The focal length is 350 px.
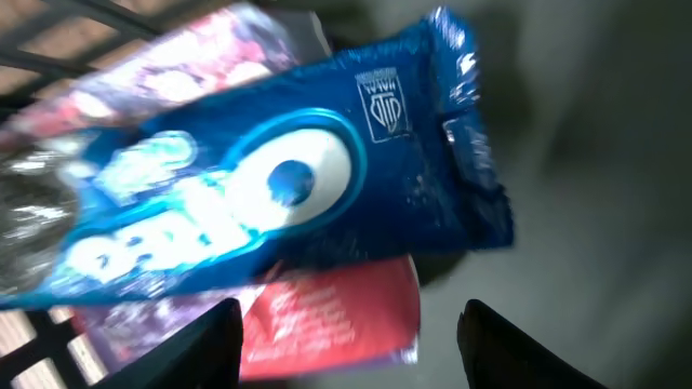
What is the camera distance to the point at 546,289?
154 millimetres

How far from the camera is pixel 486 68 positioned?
0.140m

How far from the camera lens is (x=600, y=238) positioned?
0.478 feet

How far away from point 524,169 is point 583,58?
0.046 metres

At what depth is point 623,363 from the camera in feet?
0.503

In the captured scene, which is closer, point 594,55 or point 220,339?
point 220,339

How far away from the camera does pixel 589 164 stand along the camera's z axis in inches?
5.55

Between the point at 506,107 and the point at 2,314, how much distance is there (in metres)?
0.227

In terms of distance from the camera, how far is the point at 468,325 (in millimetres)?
88

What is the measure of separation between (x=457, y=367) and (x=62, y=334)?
0.188m

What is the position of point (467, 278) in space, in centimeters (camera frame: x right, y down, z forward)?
(5.4, 3.8, 15.9)

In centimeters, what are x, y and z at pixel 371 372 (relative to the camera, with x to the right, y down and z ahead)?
(1.2, 9.0, 17.8)

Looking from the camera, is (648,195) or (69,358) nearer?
(648,195)

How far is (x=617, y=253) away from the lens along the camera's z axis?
0.146m

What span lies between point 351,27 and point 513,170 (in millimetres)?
90

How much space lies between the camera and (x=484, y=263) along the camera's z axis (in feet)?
0.513

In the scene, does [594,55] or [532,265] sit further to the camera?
[532,265]
